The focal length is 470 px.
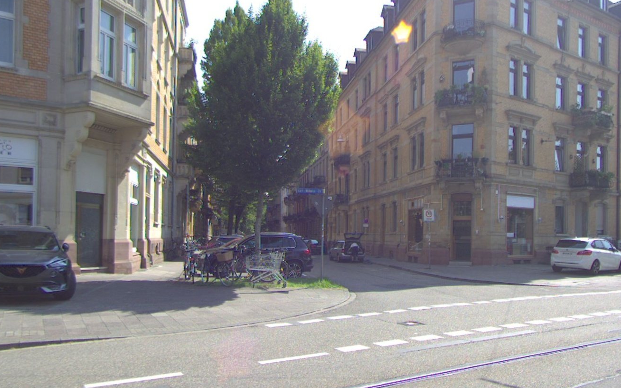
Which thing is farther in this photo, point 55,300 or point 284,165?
point 284,165

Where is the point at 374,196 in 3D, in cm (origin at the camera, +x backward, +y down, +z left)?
(-3657, 21, -501)

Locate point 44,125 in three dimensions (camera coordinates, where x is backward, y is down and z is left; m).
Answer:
(-14.19, -1.96, 7.98)

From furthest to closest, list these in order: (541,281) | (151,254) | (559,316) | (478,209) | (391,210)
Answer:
(391,210) → (478,209) → (151,254) → (541,281) → (559,316)

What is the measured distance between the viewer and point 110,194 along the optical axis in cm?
1635

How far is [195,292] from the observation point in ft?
35.5

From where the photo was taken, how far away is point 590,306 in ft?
32.3

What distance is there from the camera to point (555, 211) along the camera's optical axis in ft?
96.4

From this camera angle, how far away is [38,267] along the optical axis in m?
9.06

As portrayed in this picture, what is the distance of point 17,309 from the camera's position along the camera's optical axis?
8.07 m

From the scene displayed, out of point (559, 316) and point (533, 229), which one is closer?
point (559, 316)

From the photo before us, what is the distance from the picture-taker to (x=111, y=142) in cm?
1647

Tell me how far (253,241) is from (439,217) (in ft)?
46.6

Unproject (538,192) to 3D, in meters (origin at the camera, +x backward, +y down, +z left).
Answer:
(-27.14, -0.04, -13.18)

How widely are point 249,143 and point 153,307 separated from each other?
5881 millimetres

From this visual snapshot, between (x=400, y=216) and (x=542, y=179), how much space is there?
27.9 ft

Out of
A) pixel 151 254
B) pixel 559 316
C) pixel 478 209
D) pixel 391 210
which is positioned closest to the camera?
pixel 559 316

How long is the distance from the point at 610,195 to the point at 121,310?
110 ft

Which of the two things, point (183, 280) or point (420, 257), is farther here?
point (420, 257)

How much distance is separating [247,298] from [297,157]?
208 inches

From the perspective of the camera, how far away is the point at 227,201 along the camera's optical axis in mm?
37080

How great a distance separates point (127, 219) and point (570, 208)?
25.9 meters

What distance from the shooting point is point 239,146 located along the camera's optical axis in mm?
13538
